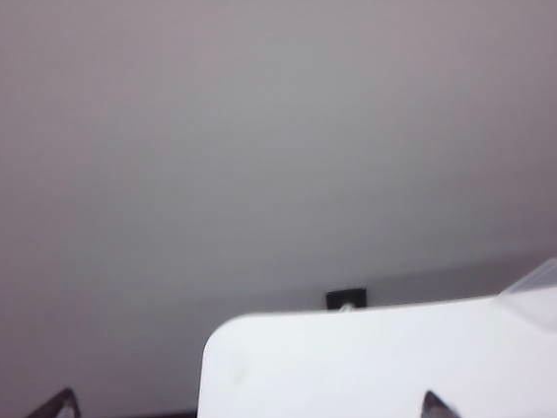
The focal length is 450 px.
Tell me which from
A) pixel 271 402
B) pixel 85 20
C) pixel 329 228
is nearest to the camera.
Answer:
pixel 271 402

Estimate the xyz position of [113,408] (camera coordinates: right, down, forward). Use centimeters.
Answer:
(-38.1, 46.3, 104.2)

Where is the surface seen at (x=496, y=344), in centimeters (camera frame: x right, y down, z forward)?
(21.9, 13.7, 44.5)

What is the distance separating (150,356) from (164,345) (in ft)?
0.150

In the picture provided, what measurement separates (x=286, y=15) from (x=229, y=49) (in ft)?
0.300

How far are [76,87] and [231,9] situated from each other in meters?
0.248

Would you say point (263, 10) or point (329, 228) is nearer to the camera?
point (263, 10)

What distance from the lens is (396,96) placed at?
677 mm

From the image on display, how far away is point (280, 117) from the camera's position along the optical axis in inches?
27.07

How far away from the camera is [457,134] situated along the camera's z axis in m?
0.716

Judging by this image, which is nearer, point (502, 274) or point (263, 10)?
point (263, 10)

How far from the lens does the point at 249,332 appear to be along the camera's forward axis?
503mm

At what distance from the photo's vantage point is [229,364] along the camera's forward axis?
469mm

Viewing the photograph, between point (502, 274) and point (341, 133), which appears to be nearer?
point (341, 133)

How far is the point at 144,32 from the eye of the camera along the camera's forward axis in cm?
62.0

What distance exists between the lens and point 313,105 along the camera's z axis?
679 mm

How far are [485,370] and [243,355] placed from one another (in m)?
0.241

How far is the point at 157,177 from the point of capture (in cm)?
73.0

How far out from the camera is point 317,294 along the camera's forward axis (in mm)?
884

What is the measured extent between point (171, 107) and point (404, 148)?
371 mm

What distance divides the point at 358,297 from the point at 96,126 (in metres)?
0.565

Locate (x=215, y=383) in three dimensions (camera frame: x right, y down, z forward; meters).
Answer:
(-0.064, 0.177, 0.451)

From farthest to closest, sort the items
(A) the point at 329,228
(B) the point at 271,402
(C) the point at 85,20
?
(A) the point at 329,228 → (C) the point at 85,20 → (B) the point at 271,402
